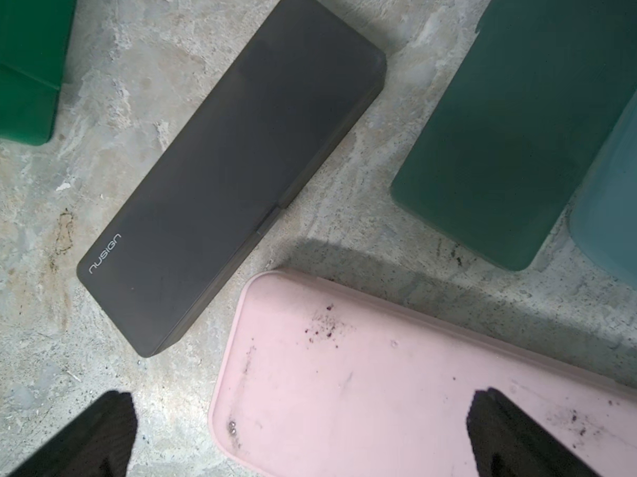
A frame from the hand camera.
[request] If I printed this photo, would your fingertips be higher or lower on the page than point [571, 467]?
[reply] higher
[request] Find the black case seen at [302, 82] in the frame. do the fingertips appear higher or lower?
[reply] lower
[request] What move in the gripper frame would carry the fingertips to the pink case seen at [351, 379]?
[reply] 2.7 cm to the right / 4.8 cm down / 4.9 cm forward
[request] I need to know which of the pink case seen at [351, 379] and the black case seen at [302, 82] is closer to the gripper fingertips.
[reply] pink case
